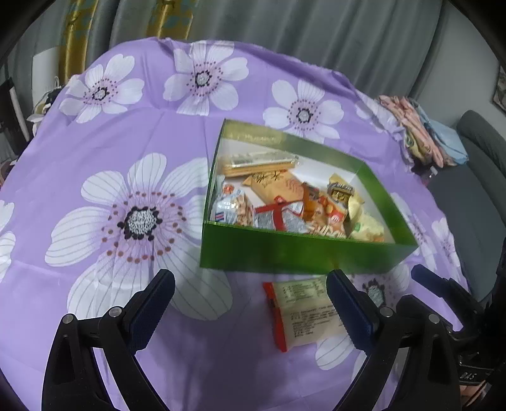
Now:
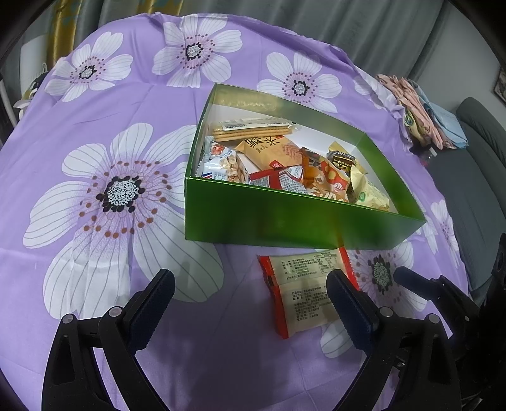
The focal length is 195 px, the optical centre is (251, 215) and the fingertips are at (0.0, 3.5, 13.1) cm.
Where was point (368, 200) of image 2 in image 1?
[363, 230]
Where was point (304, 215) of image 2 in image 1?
[302, 251]
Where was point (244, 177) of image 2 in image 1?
[251, 214]
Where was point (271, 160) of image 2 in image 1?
[275, 195]
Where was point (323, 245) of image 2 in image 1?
[321, 271]
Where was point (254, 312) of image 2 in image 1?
[257, 328]
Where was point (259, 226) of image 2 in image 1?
[263, 259]
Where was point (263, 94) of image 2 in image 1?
[269, 128]
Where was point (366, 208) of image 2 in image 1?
[358, 242]
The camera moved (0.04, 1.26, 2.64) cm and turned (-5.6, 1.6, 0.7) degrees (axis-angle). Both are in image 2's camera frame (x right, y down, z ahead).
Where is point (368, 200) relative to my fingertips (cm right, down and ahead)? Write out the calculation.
In image 1: (363, 230)
Lens distortion: too large to triangulate
Estimated depth ~ 18.7 cm
Right of the camera ~ 13.0 cm
Down from the camera ~ -1.7 cm
Offset = (right, down, depth) - fingertips = (13.0, -1.7, 18.7) - (0.0, 3.5, 13.1) = (13.0, -5.2, 5.6) cm
Would closing now pinch that exact spot? no
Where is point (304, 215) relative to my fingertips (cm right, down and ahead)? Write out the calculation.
In image 1: (302, 251)
Lens distortion: too large to triangulate
Estimated depth ~ 13.5 cm
Right of the camera = (x - centre x) * depth / focal length = (304 - 251) * 13.5 / 195 = 3.7 cm
Down from the camera = (y - centre y) * depth / focal length = (215 - 215) * 13.5 / 195 = 0.0 cm
Offset = (right, down, depth) - fingertips = (3.7, 0.0, 13.5) - (0.0, 3.5, 13.1) = (3.7, -3.5, 0.4) cm
Would closing now pinch that exact spot? no
